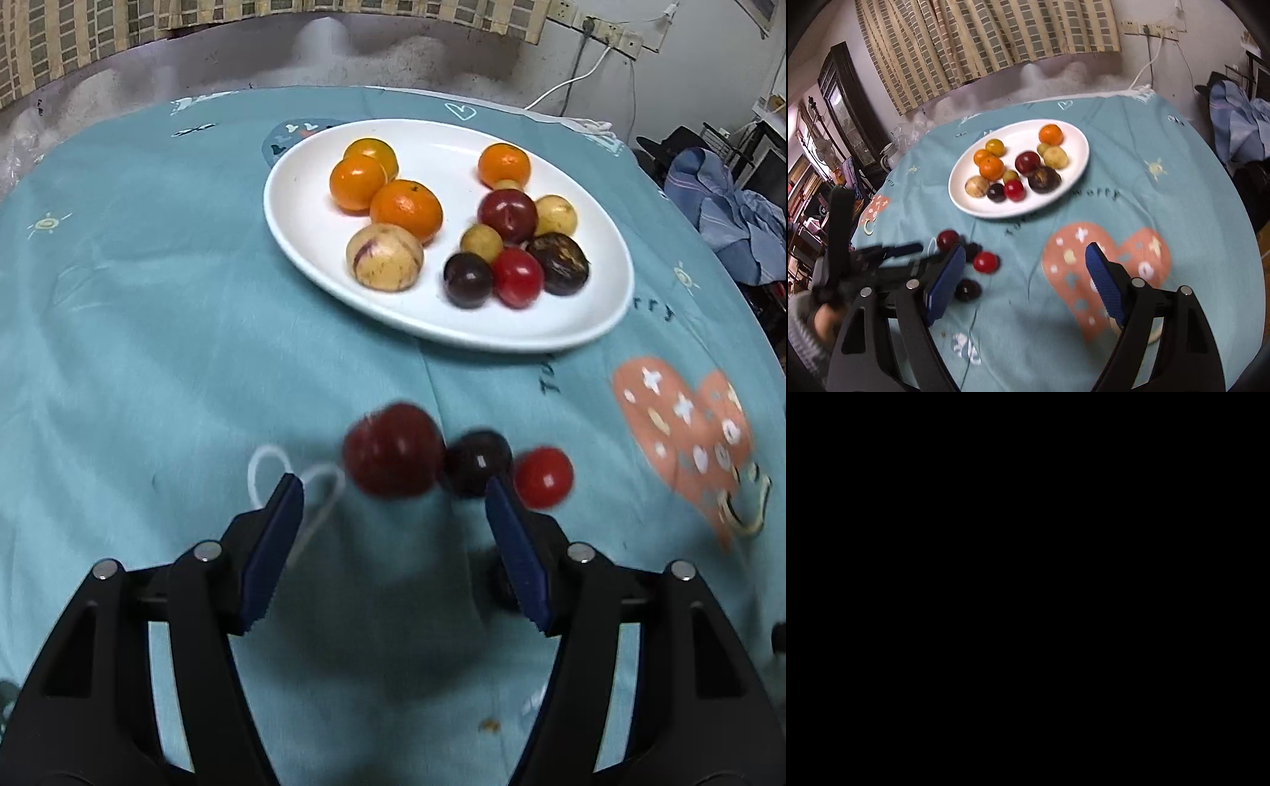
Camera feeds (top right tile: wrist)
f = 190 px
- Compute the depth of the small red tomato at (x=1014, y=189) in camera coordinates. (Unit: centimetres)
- 26.5 centimetres
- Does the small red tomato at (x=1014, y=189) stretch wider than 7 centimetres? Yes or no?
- no
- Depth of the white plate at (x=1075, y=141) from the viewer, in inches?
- 12.5 inches
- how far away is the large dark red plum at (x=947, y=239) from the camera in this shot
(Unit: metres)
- 0.236 metres
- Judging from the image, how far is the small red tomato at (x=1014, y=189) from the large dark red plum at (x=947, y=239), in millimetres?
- 118 millimetres
